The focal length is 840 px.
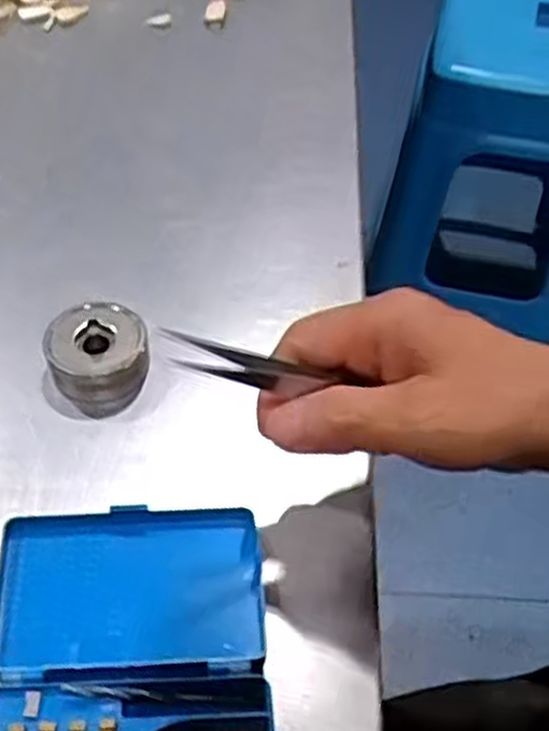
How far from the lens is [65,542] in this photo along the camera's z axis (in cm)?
34.3

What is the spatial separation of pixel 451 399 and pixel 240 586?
11.4 centimetres

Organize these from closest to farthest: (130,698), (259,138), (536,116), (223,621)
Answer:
(130,698)
(223,621)
(259,138)
(536,116)

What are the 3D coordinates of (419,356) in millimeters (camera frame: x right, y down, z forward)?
(50, -2, 305)

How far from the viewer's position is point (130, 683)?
292 mm

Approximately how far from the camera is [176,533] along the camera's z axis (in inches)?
13.75

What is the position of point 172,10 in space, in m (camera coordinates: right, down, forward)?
(-0.073, -0.246, 0.625)

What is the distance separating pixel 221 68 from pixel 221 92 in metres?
0.027

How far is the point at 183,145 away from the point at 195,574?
30.9 centimetres

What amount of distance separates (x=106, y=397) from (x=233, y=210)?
0.168m

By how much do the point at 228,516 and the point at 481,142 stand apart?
0.872 meters

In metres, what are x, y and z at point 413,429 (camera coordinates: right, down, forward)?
(0.048, 0.023, 0.296)

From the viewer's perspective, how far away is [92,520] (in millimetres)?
348

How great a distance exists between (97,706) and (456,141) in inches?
38.84

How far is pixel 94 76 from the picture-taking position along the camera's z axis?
583 mm

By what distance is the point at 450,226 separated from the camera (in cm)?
160.2

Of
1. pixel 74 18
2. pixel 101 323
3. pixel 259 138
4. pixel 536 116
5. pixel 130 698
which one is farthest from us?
pixel 536 116

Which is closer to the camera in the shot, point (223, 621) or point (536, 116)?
point (223, 621)

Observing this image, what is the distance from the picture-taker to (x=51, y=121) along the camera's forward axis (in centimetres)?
55.3

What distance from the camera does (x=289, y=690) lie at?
0.306 m

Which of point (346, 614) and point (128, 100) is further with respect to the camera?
point (128, 100)

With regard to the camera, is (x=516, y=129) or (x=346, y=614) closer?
(x=346, y=614)

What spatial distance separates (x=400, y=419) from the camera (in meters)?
0.297
